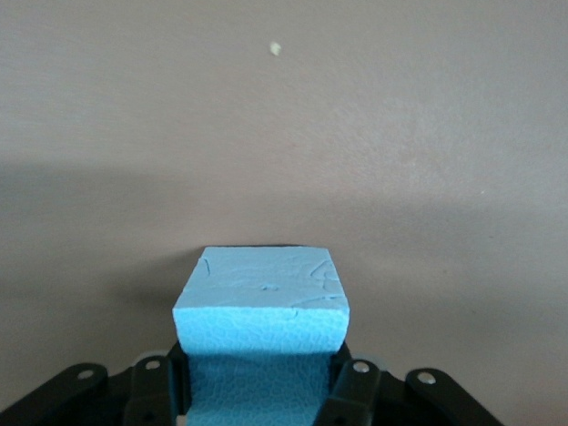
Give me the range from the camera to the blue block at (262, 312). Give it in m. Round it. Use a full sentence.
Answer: Measured from the camera, the blue block at (262, 312) is 0.12 m away.
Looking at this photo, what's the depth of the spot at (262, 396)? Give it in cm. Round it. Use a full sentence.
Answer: From the viewpoint of this photo, the spot at (262, 396) is 13 cm away.
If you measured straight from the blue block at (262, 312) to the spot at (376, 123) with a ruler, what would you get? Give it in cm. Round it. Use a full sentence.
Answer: A straight line from the blue block at (262, 312) to the spot at (376, 123) would be 11 cm long.
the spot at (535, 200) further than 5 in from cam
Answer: yes
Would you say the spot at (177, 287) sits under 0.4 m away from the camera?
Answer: yes
